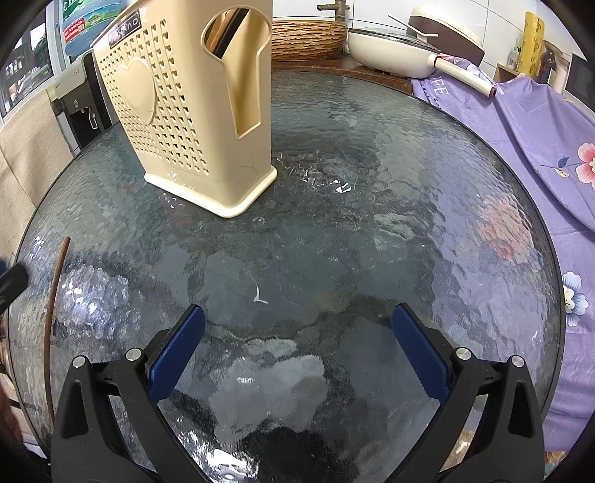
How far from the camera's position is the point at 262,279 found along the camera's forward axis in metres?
0.130

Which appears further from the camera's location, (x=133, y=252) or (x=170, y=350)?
(x=133, y=252)

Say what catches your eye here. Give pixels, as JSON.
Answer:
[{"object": "white pan", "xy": [401, 52]}, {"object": "purple flowered cloth", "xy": [520, 123]}, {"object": "woven basket", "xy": [304, 37]}]

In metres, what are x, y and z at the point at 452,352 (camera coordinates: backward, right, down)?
(-0.063, 0.058, 0.042)

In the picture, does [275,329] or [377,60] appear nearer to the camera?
[275,329]

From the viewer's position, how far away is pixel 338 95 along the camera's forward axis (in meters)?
0.323

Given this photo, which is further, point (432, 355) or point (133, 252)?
point (133, 252)

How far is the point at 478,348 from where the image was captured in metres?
0.097

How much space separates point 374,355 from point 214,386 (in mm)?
83

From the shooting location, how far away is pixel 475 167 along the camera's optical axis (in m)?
0.213

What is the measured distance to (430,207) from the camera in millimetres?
165

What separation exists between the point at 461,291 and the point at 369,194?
0.331 feet

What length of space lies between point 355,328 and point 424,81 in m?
0.670

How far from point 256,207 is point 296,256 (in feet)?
0.167

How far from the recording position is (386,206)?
0.541 ft

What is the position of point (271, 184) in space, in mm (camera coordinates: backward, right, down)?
(-179, -21, -44)

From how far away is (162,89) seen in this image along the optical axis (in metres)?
0.088

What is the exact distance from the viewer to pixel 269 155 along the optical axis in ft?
0.534
